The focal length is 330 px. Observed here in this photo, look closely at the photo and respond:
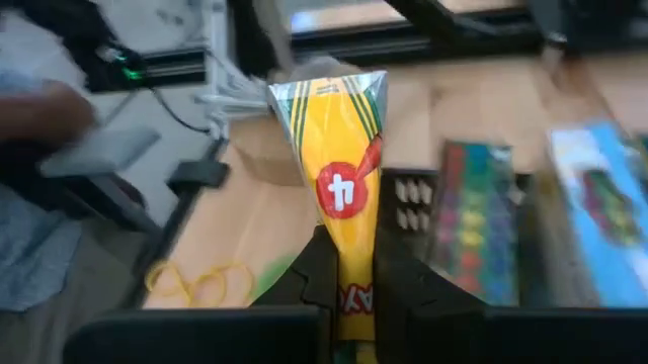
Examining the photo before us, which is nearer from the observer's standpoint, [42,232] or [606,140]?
[606,140]

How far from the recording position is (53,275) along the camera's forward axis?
1.595 feet

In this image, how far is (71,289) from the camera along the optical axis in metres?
0.47

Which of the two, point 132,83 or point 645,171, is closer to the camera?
point 645,171

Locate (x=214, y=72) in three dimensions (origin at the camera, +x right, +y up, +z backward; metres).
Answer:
(-0.100, 0.104, -0.306)

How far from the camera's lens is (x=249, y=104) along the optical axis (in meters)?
0.27

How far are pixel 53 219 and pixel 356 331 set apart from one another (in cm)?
68.9

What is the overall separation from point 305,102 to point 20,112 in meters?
0.67

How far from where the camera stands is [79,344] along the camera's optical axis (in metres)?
0.04

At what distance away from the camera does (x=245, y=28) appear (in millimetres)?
320

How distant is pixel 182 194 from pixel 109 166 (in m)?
0.24

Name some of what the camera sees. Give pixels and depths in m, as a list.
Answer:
- yellow-and-green crayon box [339, 176]: 0.089 m

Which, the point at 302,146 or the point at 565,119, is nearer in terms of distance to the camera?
the point at 302,146

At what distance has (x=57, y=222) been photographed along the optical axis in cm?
57.5

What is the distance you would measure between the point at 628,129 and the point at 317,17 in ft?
1.26

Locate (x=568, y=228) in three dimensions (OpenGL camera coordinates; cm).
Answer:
(8.0, -1.4, -10.5)

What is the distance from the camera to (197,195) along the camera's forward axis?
29.3cm

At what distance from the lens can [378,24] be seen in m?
0.40
